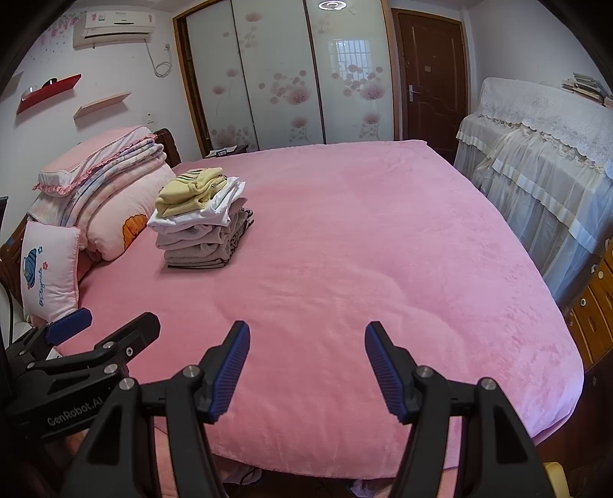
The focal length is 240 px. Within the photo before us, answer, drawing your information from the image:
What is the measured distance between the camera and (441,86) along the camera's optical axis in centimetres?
186.0

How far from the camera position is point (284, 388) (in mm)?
352

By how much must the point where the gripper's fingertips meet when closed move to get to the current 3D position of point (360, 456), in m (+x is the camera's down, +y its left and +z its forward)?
(0.257, -0.080, 0.134)

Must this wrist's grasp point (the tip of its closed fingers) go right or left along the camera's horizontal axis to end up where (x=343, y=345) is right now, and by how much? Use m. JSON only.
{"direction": "right", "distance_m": 0.063}

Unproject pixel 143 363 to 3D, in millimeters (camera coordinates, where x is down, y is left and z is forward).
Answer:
(224, 372, 403)

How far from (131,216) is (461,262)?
121.0cm

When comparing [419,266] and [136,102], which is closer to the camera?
[419,266]

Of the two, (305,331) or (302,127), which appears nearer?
(305,331)

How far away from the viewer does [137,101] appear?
48.62 inches

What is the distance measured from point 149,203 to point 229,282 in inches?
27.88

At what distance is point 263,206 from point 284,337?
58.5 centimetres

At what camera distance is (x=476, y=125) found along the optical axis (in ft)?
4.055

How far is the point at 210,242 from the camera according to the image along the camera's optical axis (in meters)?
0.581

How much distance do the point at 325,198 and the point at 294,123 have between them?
166.3 centimetres

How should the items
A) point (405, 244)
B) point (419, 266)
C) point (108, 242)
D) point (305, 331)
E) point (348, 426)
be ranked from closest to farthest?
point (348, 426), point (305, 331), point (419, 266), point (405, 244), point (108, 242)

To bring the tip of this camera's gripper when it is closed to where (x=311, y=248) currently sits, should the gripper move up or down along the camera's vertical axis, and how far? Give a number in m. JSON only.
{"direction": "up", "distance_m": 0.081}

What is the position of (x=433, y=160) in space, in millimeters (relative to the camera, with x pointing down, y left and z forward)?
(-571, -686, 1064)

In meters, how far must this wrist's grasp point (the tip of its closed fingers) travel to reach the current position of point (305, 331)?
0.318

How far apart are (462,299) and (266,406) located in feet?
1.452

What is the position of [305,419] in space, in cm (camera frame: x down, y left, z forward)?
(23.9, 0.3, 30.7)

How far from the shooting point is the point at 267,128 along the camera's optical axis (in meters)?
2.094

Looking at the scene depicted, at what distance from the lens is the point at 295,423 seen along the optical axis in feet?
0.996

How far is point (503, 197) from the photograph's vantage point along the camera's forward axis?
40.20 inches

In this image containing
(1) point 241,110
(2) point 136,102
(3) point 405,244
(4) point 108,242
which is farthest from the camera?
(1) point 241,110

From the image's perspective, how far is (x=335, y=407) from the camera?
318mm

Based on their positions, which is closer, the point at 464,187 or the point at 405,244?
the point at 405,244

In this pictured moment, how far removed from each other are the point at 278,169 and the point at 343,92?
1.302 m
